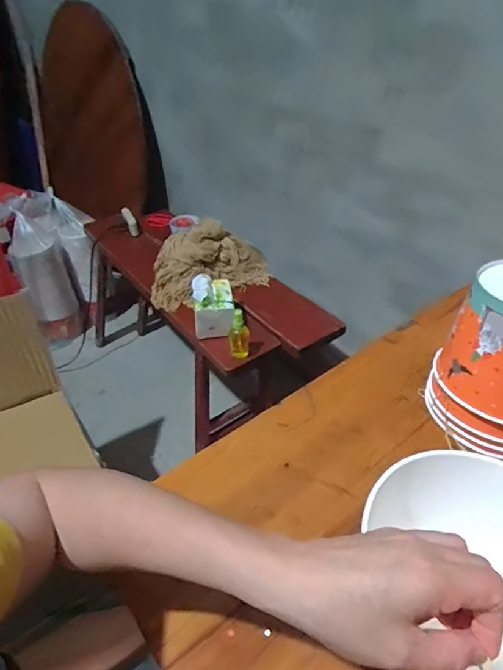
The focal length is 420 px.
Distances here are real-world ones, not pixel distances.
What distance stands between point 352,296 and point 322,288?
9.3 centimetres

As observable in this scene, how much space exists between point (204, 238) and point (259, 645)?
0.974 meters

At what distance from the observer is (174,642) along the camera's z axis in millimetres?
374

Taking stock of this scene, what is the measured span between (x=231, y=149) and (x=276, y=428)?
129.5 centimetres

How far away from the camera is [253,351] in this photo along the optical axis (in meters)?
0.995

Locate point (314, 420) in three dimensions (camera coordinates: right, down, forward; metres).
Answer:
(0.084, 0.116, 0.570)

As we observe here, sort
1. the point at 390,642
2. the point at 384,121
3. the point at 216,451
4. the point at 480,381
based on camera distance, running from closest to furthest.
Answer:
the point at 390,642
the point at 480,381
the point at 216,451
the point at 384,121

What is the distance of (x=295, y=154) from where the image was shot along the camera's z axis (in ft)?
4.313

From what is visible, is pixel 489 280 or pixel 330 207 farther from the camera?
pixel 330 207

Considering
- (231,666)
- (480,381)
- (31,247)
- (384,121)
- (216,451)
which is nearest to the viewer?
(231,666)

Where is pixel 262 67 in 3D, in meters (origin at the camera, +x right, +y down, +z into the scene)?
(0.031, -0.788, 1.246)

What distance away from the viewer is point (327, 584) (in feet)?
0.791

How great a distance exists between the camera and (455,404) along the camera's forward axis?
0.516 metres

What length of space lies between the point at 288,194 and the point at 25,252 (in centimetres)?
95.2

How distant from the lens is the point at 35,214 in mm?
1678

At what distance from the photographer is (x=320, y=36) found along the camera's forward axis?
1142 millimetres

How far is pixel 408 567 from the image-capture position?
233 mm

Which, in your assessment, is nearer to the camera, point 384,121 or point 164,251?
point 384,121

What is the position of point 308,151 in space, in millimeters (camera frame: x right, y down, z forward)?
(175, -561, 1294)

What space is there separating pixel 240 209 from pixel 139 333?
676 millimetres

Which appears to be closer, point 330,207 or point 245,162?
point 330,207

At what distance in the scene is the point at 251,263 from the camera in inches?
48.34

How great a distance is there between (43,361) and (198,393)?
38.6 cm
